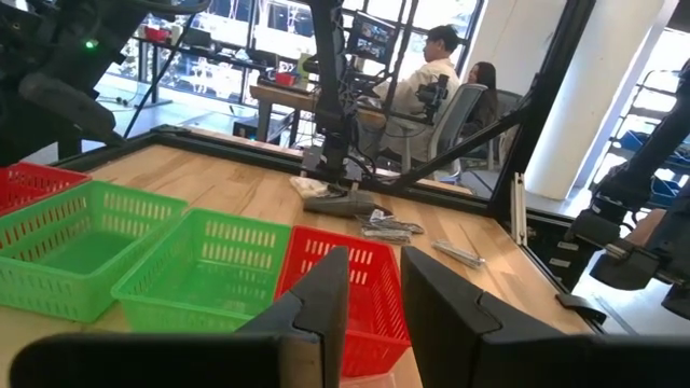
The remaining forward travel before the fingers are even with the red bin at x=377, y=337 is 11 centimetres.
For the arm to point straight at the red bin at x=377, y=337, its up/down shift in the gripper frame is 13 centimetres down.
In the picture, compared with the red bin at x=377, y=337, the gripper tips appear higher.
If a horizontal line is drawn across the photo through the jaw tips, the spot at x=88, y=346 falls below it.
